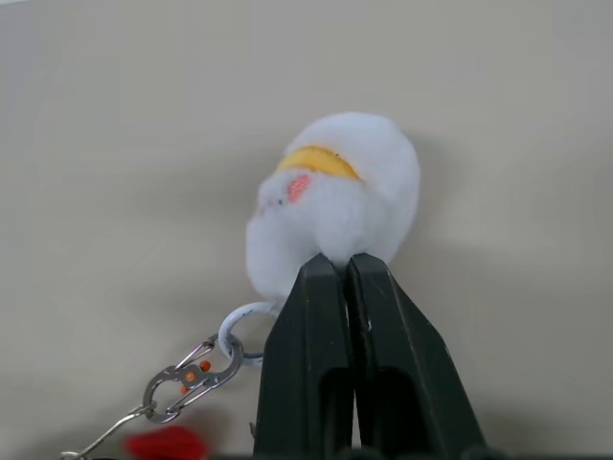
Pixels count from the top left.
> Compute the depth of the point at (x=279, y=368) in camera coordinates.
0.063m
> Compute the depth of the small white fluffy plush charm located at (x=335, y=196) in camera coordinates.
0.089m
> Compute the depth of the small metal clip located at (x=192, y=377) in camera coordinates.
0.118m
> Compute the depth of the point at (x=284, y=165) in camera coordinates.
0.104m
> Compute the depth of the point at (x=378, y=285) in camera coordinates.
0.075m
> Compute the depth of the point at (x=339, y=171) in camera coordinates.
0.095m
